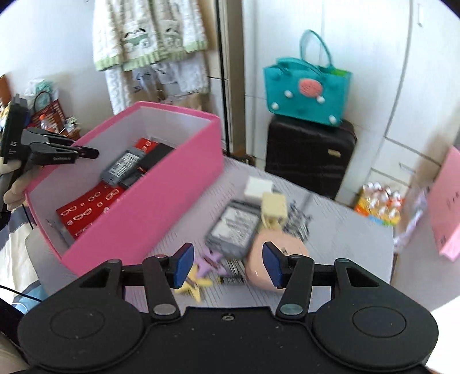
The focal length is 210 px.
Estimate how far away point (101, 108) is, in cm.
130.5
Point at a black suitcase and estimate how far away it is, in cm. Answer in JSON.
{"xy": [310, 161], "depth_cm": 80.4}
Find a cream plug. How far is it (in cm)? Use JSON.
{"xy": [274, 207], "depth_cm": 27.1}
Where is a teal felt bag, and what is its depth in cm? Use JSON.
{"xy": [305, 91], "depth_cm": 65.1}
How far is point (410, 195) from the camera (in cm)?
77.5
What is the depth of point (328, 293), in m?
0.229
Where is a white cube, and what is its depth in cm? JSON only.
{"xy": [256, 186], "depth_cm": 33.3}
